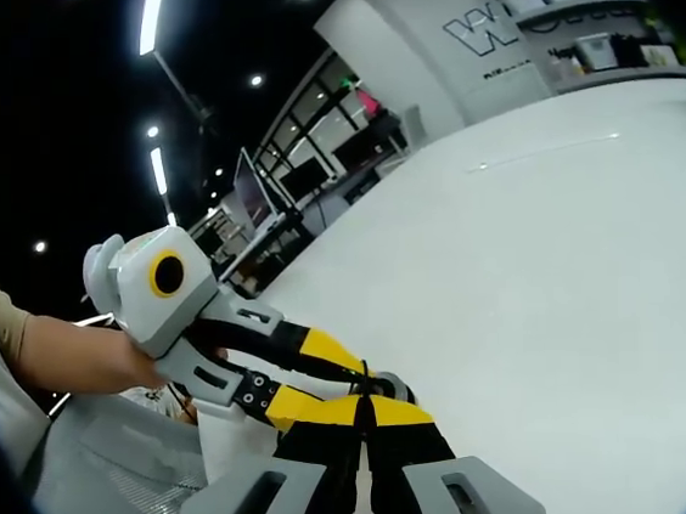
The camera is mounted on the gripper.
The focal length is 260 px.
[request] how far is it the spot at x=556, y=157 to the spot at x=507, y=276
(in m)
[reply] 0.237
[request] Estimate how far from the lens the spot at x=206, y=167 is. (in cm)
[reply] 70.3
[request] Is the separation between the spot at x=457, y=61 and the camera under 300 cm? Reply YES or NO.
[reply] YES
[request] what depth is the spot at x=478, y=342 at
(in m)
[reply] 0.136
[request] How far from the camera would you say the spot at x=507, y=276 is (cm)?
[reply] 16.1
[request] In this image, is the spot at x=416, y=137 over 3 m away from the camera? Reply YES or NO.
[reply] NO
